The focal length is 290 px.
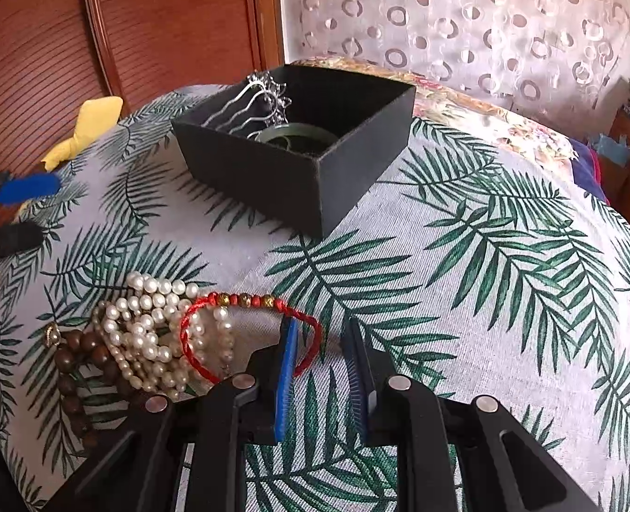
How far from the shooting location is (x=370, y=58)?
1.671m

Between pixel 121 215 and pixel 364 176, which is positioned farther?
pixel 121 215

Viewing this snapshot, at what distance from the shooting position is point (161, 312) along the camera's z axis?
128 millimetres

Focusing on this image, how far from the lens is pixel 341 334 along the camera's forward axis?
0.131 metres

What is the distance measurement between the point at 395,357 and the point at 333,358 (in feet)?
0.094

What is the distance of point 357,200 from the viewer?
17.8 cm

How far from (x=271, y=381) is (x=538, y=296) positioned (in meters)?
0.155

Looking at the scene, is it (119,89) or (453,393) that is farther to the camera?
(119,89)

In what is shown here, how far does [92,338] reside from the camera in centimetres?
12.1

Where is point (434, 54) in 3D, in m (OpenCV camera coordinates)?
(0.781, -1.330, 1.422)

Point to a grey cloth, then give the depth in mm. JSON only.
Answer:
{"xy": [485, 268], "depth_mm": 147}

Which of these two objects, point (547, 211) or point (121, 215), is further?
point (121, 215)

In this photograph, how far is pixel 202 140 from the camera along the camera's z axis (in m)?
0.160

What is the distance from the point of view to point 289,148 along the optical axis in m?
0.206

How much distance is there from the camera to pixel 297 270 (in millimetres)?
155

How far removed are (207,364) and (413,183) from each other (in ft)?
0.571

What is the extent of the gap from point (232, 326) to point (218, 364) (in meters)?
0.021

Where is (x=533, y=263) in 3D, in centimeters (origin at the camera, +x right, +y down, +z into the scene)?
(14.0, 0.5, 14.5)
